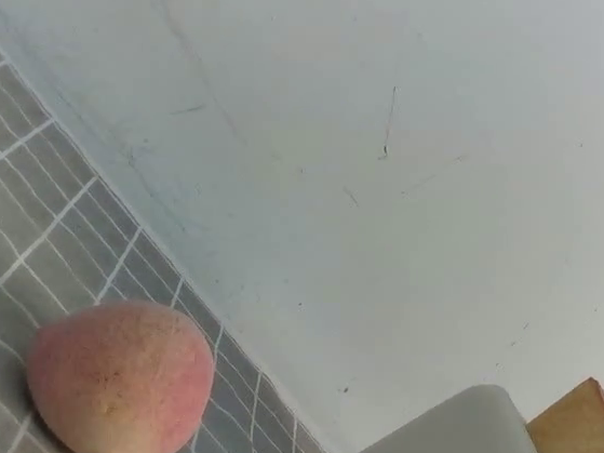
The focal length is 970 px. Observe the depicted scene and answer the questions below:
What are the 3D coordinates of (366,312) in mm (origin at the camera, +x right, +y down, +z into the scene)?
(53, 72, 808)

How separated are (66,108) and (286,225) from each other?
0.183 meters

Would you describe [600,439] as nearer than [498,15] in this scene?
Yes

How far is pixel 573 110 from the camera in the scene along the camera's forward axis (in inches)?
29.28

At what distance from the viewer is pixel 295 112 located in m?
0.753

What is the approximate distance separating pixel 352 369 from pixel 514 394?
144 millimetres

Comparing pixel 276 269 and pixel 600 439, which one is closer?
pixel 600 439

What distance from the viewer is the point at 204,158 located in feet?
2.508

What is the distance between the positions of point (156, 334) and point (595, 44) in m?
0.443

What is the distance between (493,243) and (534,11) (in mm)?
188

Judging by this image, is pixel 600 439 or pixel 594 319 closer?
pixel 600 439

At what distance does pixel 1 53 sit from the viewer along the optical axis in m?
0.718

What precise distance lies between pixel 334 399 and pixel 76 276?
30.6 centimetres

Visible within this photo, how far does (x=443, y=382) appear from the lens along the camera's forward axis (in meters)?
0.830

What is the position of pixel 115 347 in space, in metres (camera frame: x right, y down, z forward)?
(-0.079, 0.052, 0.432)

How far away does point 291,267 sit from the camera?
794 mm

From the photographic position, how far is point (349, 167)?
76.6 cm

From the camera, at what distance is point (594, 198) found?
2.523 feet

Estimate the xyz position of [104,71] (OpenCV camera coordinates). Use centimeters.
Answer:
(-14.2, -11.2, 74.3)

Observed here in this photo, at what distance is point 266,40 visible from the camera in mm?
736

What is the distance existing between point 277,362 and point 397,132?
0.218 meters
